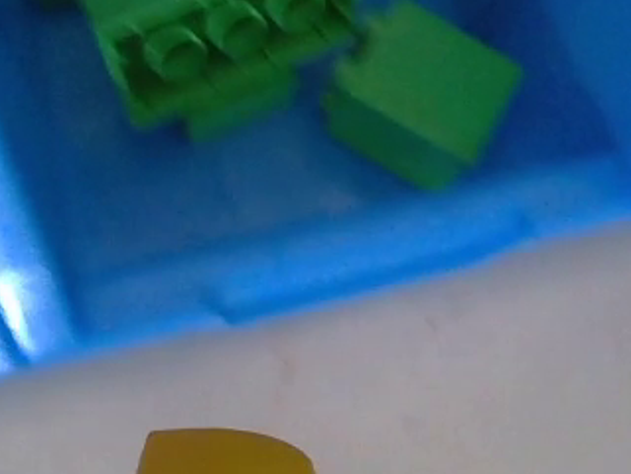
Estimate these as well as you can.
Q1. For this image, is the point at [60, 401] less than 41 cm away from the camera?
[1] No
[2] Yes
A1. [2]

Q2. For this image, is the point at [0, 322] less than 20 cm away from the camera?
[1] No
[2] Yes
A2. [2]

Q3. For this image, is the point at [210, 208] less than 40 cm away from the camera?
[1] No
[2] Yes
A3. [2]

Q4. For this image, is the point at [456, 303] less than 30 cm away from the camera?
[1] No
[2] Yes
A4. [2]

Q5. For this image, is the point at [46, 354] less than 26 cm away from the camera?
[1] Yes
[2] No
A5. [1]

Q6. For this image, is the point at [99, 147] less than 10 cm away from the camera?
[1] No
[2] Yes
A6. [1]

